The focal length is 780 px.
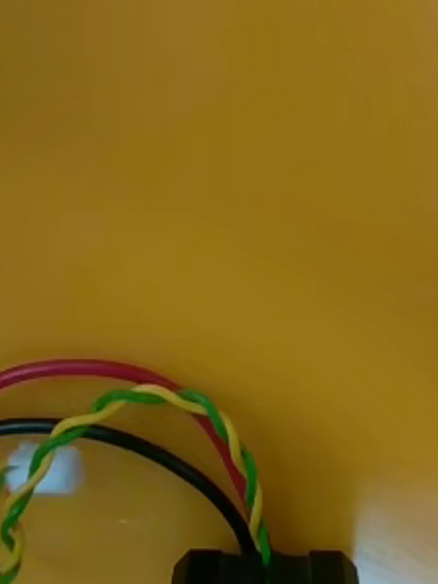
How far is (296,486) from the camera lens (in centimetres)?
10.8

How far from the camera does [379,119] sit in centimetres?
8.8

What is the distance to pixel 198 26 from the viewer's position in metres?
0.086

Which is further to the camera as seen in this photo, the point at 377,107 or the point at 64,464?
the point at 64,464

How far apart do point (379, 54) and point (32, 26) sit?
4.0 centimetres

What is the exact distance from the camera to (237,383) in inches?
4.06

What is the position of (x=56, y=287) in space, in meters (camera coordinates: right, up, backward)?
(-0.021, 0.001, -0.101)

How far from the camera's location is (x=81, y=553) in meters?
0.115

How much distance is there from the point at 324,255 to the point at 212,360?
2.0 cm

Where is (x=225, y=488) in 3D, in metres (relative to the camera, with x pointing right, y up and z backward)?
(0.001, -0.026, -0.108)

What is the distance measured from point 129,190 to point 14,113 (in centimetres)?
1.6

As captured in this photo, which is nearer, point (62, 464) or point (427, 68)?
point (427, 68)

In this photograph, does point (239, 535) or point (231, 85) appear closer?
point (231, 85)

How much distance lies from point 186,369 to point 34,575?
4.0 centimetres

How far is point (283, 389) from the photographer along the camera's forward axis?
10.3 centimetres

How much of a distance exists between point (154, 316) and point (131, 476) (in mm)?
23

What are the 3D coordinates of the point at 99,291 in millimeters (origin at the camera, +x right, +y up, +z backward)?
(-15, 0, -100)

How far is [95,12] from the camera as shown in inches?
3.43

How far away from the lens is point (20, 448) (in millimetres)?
110

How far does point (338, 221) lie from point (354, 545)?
0.152 feet

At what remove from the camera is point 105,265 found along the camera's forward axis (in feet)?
0.325
